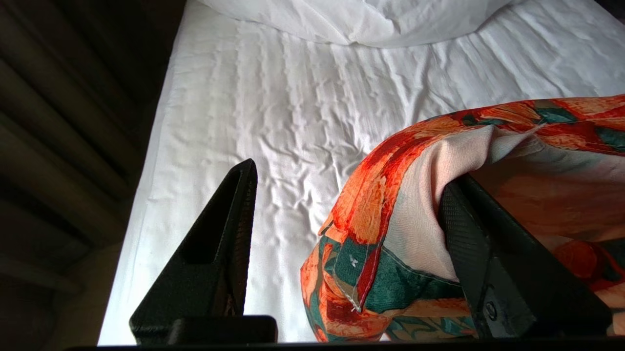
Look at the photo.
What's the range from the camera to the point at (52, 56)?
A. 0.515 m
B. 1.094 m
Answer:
B.
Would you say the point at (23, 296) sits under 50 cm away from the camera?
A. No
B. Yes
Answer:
A.
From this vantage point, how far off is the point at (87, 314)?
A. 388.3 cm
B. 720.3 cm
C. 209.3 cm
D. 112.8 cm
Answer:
D.
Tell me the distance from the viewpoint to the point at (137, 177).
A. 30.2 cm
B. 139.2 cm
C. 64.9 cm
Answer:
B.
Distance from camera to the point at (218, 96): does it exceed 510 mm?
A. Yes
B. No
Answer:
A.
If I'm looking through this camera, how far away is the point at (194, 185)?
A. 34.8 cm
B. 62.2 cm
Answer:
B.
